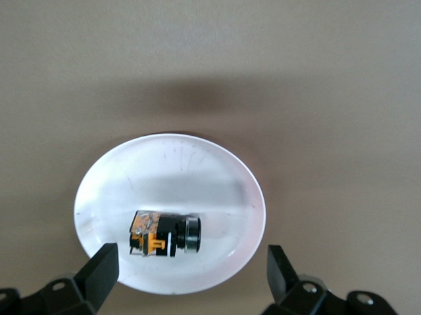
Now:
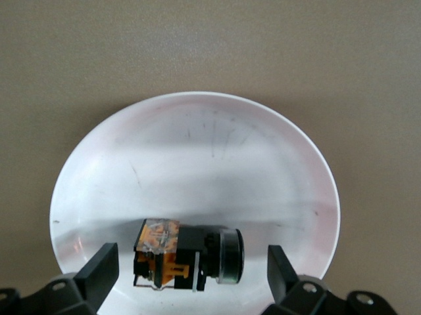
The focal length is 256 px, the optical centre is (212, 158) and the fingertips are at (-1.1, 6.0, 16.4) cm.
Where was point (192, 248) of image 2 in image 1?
[167, 230]
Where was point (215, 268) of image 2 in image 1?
[182, 242]
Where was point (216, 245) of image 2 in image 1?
[183, 228]
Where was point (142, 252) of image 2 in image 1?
[134, 233]
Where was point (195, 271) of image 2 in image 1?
[168, 244]
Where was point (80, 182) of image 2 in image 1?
[93, 188]
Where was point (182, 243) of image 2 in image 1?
[160, 227]
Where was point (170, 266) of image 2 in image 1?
[153, 242]
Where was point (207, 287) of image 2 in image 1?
[177, 254]
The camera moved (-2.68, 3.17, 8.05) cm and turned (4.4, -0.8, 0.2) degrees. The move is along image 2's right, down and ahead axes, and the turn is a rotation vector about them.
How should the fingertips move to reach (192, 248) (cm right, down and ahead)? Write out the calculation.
In image 1: (167, 230)
Lens distortion: small
Corrected for the turn = (167, 230) rotated by (-4.4, 0.8, -0.2) degrees = (170, 252)
Disparity in x = 170 - 192 = -22 px
Pixels from centre = 170 - 212 = -42 px
Depth = (focal length * move right - pixels from centre * move ahead) / disparity = (256 * (-2.68) - (-42) * 8.05) / (-22) = (-686.08 - (-338.1)) / (-22) = -347.98 / (-22) = 15.8 cm
Right of the camera = (x - centre x) * depth / focal length = (192 - 212) * 15.8 / 256 = -1.2 cm
Down from the camera = (y - centre y) * depth / focal length = (248 - 158) * 15.8 / 256 = 5.6 cm
From the fingertips = (right, down, depth) - fingertips = (-1.2, 5.6, 15.8) - (-1.1, 6.0, 16.4) = (-0.1, -0.4, -0.6) cm
Would the fingertips close on that exact spot? yes
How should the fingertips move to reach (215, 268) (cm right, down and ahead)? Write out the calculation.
In image 1: (182, 242)
Lens distortion: small
Corrected for the turn = (182, 242) rotated by (-4.4, 0.8, -0.2) degrees = (185, 264)
Disparity in x = 185 - 215 = -30 px
Pixels from centre = 185 - 212 = -27 px
Depth = (focal length * move right - pixels from centre * move ahead) / disparity = (256 * (-2.68) - (-27) * 8.05) / (-30) = (-686.08 - (-217.35)) / (-30) = -468.73 / (-30) = 15.6 cm
Right of the camera = (x - centre x) * depth / focal length = (215 - 212) * 15.6 / 256 = 0.2 cm
Down from the camera = (y - centre y) * depth / focal length = (268 - 158) * 15.6 / 256 = 6.7 cm
From the fingertips = (right, down, depth) - fingertips = (0.2, 6.7, 15.6) - (-1.1, 6.0, 16.4) = (1.3, 0.7, -0.8) cm
Would the fingertips close on that exact spot? yes
